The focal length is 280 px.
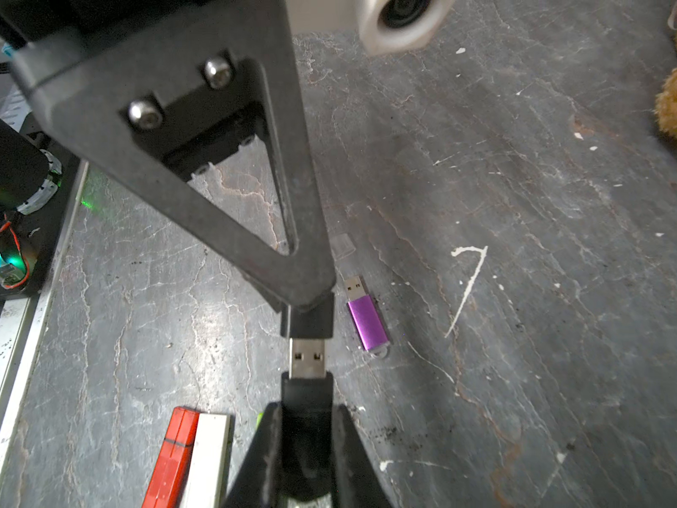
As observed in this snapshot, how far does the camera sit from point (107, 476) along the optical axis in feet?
0.52

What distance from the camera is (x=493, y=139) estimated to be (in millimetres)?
255

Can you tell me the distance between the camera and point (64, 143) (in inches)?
2.37

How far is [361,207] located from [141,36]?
18.0 cm

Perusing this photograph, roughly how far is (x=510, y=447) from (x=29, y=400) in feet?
1.01

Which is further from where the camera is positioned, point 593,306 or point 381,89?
point 381,89

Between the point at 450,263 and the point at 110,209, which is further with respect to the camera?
the point at 110,209

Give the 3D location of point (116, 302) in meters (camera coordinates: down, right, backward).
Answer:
(0.035, -0.170, -0.201)

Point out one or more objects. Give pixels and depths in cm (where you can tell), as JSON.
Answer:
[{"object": "purple drive", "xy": [363, 319], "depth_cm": 18.9}, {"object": "black cover", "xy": [306, 324], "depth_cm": 8.8}, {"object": "clear cap", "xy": [342, 245]}, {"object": "black usb drive", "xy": [306, 396], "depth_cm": 8.9}]

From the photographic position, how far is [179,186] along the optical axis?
0.227 ft

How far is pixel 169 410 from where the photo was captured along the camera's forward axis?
17.3 cm

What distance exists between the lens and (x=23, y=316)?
197 mm

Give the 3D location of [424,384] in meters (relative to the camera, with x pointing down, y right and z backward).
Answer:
(0.075, 0.052, -0.182)

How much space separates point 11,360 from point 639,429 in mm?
405

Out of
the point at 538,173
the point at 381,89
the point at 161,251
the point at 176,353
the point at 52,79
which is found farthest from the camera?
the point at 381,89

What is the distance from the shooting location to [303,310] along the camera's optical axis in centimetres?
8.3

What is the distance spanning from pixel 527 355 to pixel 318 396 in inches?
6.20

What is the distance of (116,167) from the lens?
0.209 ft
